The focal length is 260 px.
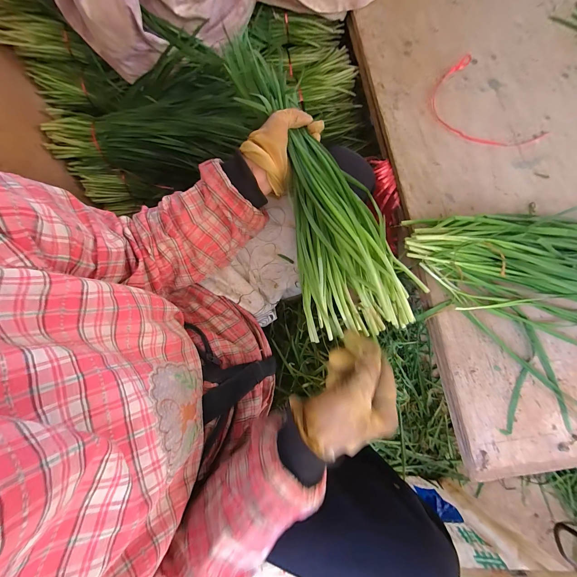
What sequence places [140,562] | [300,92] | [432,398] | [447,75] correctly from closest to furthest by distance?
[140,562] → [447,75] → [300,92] → [432,398]

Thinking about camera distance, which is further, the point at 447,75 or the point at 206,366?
the point at 447,75

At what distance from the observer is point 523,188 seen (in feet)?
1.299

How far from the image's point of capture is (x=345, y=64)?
518 mm

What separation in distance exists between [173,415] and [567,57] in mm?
811

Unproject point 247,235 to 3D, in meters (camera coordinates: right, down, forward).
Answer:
(-0.055, -0.072, 0.347)

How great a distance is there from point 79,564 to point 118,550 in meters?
0.022

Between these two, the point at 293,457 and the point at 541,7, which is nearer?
the point at 293,457

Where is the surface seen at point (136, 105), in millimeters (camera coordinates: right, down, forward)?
(-316, -380, 535)

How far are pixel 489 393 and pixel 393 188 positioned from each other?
1.079ft

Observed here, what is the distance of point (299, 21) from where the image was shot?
1.654ft

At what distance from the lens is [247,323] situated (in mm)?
403

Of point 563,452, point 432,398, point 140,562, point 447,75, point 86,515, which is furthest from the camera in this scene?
point 432,398

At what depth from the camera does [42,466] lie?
0.121 metres

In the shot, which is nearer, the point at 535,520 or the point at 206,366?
the point at 206,366

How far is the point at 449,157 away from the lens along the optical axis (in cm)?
41.1

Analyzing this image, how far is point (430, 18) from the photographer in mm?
468

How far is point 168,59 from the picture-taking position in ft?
1.552

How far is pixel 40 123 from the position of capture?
530mm

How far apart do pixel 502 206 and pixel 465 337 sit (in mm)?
216

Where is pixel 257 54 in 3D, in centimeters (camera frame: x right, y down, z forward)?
(-4.4, -33.8, 37.1)

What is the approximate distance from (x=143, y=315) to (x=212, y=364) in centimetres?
12.4

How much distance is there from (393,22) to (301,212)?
1.521 feet
